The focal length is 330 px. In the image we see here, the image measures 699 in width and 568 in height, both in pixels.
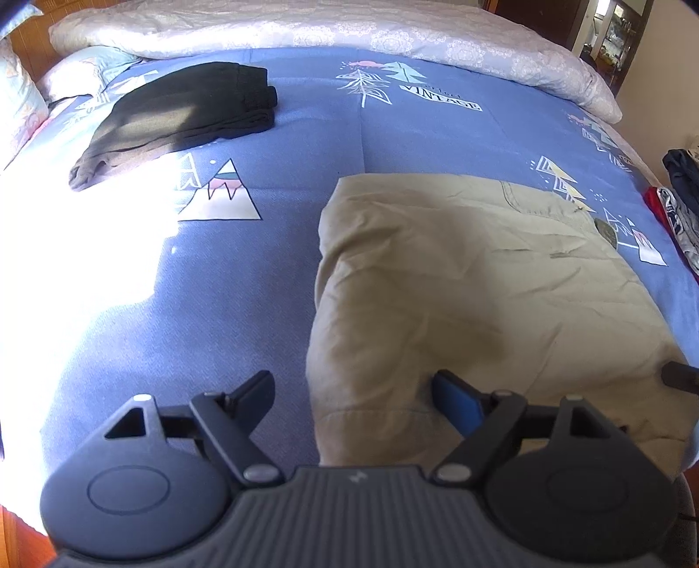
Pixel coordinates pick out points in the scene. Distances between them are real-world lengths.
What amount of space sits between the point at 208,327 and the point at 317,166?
0.218 metres

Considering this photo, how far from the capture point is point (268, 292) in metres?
0.245

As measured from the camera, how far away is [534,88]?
2.362 feet

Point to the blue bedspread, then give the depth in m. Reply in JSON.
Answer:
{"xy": [218, 328], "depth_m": 0.223}

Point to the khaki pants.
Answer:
[459, 284]

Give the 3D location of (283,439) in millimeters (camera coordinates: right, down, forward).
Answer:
(-45, 85, 185)

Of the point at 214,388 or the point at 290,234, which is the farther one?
the point at 290,234

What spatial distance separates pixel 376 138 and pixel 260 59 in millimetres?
449

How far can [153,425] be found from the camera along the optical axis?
0.069 m

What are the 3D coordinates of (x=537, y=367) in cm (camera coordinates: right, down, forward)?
(8.6, 3.2, 13.6)

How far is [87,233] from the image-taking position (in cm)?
25.7

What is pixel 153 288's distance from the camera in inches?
9.19

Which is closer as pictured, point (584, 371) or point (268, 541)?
point (268, 541)

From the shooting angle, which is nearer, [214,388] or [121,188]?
[214,388]

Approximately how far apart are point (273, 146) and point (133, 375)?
11.87 inches

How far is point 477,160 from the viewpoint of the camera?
403mm

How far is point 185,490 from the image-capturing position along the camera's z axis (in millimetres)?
48

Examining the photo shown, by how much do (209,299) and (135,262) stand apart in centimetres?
9.3

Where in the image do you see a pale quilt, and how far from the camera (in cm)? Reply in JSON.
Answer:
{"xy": [349, 26], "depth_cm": 61.0}

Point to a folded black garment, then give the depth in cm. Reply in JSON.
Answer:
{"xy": [183, 114], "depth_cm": 33.8}

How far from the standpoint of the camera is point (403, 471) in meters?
0.059
